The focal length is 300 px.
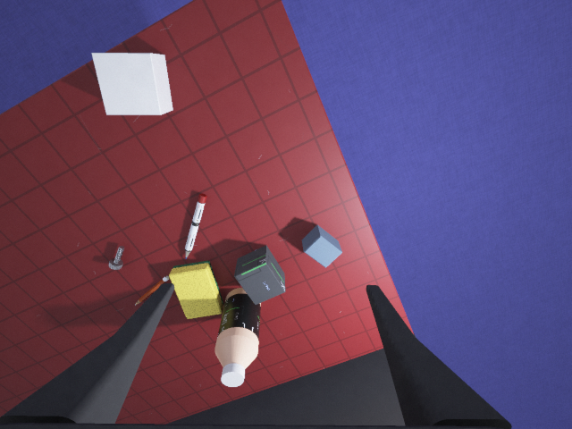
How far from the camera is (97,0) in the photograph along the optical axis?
1039mm

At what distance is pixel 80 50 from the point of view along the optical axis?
3.614 feet

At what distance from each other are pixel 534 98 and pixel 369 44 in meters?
0.726

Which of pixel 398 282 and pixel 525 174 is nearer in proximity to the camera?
pixel 525 174

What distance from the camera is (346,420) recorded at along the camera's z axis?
2.060 ft

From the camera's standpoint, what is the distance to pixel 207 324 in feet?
1.815

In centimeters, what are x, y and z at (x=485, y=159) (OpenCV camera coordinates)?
(88.0, -24.1, 132.3)

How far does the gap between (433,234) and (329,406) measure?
107.9cm

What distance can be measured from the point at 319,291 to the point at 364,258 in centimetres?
9.8

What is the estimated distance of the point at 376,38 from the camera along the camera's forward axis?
111.2 cm

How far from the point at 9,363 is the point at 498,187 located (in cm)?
175.0

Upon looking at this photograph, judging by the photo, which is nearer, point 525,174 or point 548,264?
point 525,174

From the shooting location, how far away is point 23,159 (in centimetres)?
41.4

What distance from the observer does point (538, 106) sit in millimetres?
1233

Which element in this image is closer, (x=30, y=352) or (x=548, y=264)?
(x=30, y=352)

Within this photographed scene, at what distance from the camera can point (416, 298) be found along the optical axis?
165.5 centimetres

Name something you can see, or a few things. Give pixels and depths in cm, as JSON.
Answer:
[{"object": "pen", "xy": [195, 223], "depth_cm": 45.2}, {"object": "box", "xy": [260, 275], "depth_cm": 45.0}, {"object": "sponge", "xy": [197, 290], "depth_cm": 48.6}, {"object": "block", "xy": [321, 246], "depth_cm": 44.5}, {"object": "bolt", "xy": [117, 260], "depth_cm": 47.3}, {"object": "pencil", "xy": [152, 290], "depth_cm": 50.7}]

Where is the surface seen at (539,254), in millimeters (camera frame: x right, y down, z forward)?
(1311, 207, 1551)
